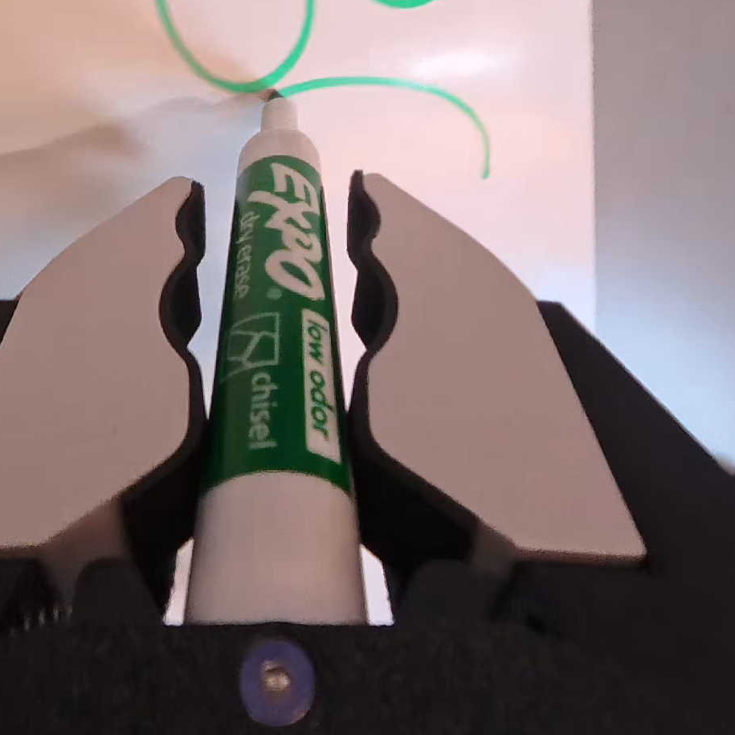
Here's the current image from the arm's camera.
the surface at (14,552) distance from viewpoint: 0.063 metres.
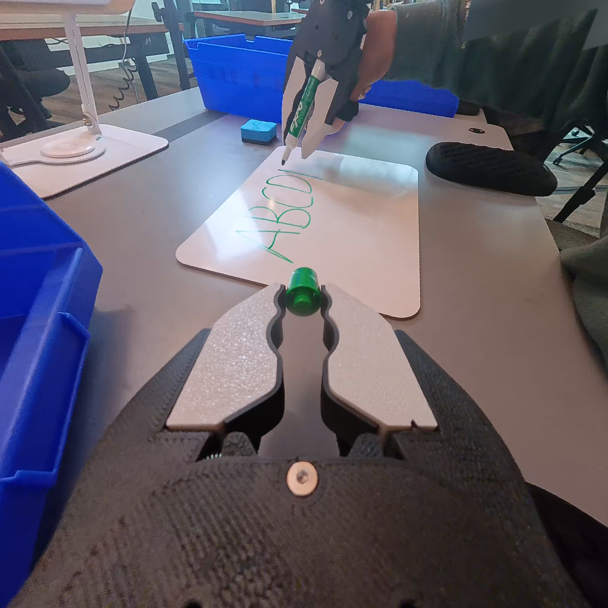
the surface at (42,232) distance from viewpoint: 0.158 metres.
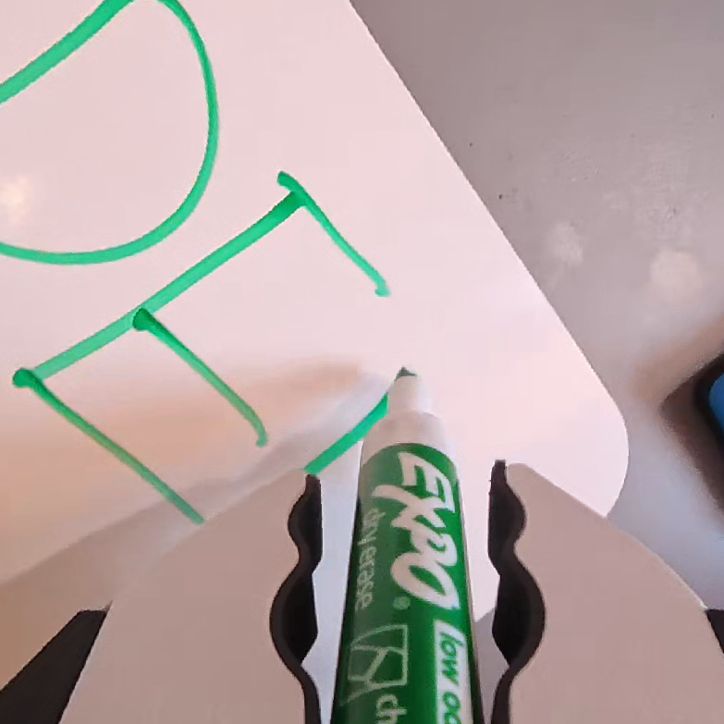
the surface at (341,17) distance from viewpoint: 0.167 metres.
